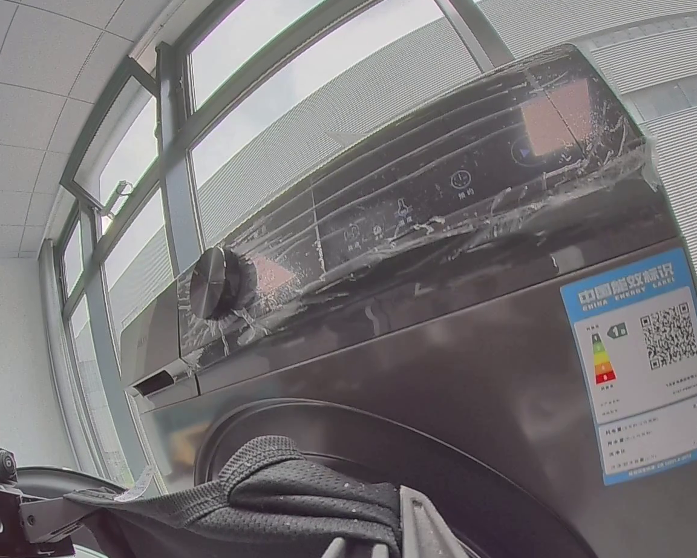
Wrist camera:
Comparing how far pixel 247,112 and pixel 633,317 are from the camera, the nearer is pixel 633,317.
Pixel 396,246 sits 0.17 metres from the camera.
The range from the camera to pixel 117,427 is 2.17 metres.
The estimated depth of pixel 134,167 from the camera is 1.97 metres.
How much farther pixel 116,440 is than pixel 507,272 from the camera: 2.09 metres.
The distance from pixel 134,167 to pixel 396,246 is 2.49 metres.
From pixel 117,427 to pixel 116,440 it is 0.21 metres.
